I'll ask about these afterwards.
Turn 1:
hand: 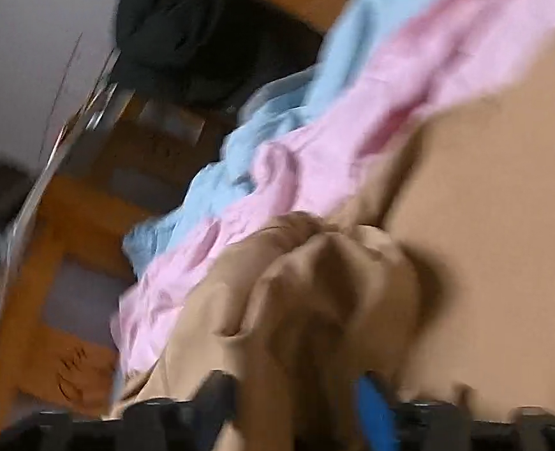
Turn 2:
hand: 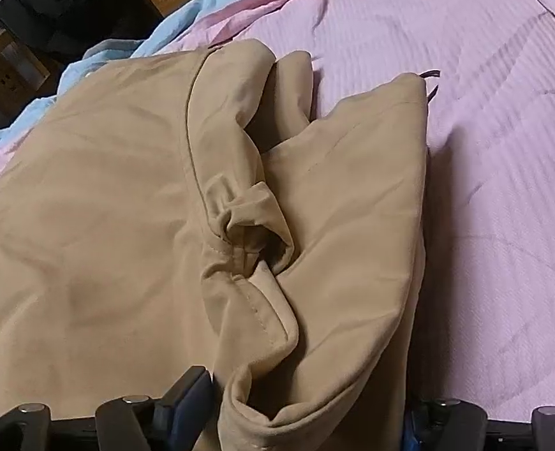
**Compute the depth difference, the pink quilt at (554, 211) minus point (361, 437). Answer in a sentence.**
It's 1.8 inches deeper.

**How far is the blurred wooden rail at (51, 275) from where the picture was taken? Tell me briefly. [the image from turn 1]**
29.2 inches.

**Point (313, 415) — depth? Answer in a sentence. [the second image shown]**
Its depth is about 3.7 inches.

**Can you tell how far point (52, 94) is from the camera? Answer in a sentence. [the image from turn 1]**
That's 101.4 inches.

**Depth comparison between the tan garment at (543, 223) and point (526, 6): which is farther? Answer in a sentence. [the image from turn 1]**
Point (526, 6) is more distant.

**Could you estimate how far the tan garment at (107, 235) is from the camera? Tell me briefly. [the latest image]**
7.6 inches.

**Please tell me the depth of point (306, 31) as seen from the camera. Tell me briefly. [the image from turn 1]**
About 34.7 inches from the camera.

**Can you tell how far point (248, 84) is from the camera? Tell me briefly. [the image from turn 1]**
Looks like 34.5 inches.

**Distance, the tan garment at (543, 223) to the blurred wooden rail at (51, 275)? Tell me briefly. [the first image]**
~29.9 inches

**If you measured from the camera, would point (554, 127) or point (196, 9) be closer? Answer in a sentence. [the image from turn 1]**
That's point (554, 127).

